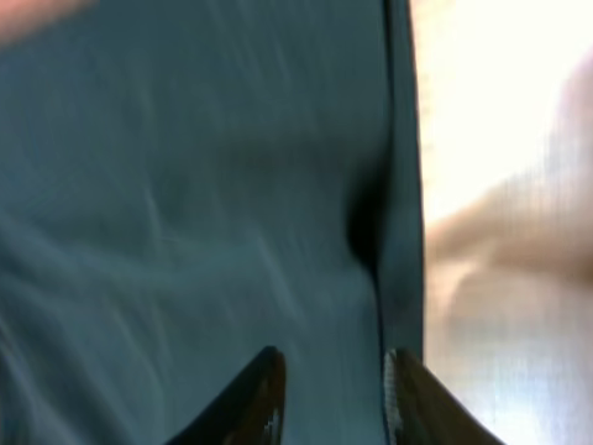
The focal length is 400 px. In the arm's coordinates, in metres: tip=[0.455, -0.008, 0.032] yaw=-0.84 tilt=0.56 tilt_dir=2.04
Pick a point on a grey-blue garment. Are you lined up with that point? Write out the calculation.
Grey-blue garment: pixel (182, 228)
Where the gripper would land: (397, 301)
Offset right in the picture ≈ -0.100 m
Offset up in the picture ≈ 0.007 m
Picture right, in the arm's axes = (cos(yaw), sin(yaw)) = (cos(-0.84), sin(-0.84)) = (0.667, -0.745)
Picture up, in the arm's axes = (-sin(yaw), cos(yaw)) = (0.745, 0.667)
Move = offset right · picture right + offset up · picture up = -0.100 · (0.667, -0.745) + 0.007 · (0.745, 0.667) = (-0.061, 0.079) m
Goal = tip + move = (0.455, -0.008) + (-0.061, 0.079) = (0.394, 0.071) m
Distance to move = √((-0.061)² + 0.079²) = 0.100 m
Lined up (within 0.02 m)? 0.100 ≥ 0.02, so no
